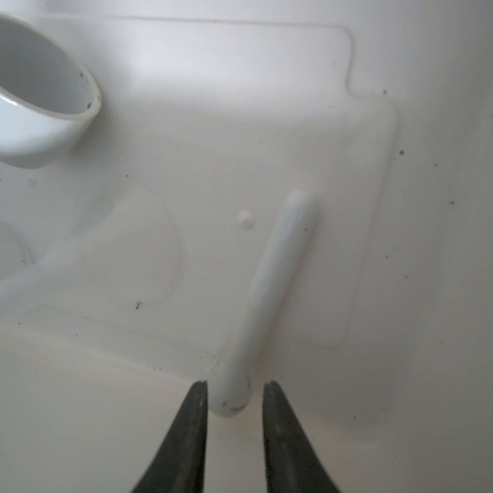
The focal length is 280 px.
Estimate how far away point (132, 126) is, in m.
0.12
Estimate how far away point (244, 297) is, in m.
0.13
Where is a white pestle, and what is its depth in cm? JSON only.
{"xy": [276, 277], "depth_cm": 12.3}
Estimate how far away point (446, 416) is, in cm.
12.2
